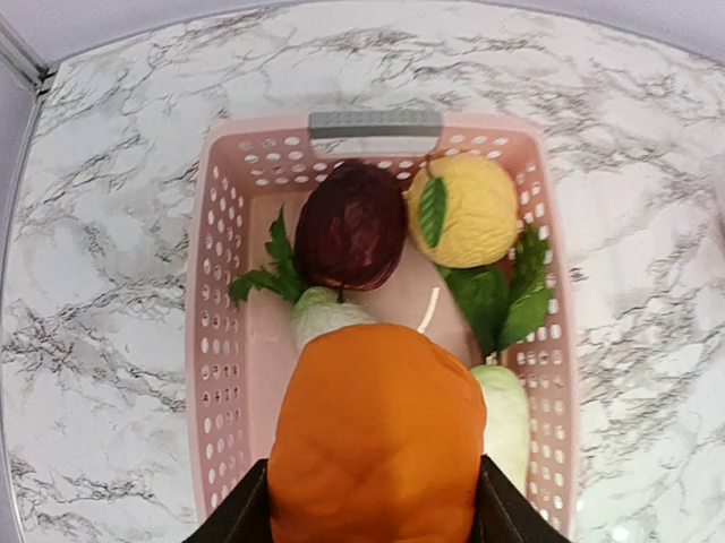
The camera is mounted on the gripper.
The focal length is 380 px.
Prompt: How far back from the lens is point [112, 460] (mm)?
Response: The camera is 242 mm from point [112, 460].

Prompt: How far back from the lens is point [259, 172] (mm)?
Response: The camera is 253 mm from point [259, 172].

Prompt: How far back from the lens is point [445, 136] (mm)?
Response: The camera is 222 mm from point [445, 136].

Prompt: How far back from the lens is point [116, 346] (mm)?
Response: The camera is 261 mm from point [116, 346].

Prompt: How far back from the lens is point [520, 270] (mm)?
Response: The camera is 242 mm from point [520, 270].

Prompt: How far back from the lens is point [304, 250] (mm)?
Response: The camera is 222 mm from point [304, 250].

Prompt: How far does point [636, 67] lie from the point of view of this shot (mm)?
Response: 339 mm.

